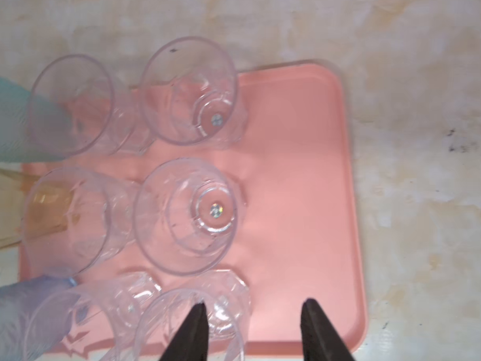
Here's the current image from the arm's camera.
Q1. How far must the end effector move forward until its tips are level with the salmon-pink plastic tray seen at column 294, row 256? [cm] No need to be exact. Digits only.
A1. 14

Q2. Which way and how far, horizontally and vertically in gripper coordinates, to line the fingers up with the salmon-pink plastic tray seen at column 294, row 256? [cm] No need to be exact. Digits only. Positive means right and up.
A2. 4, -11

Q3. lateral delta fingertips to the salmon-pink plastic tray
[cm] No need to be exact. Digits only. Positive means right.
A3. 4

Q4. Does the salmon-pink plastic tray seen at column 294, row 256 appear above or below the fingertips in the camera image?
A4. above

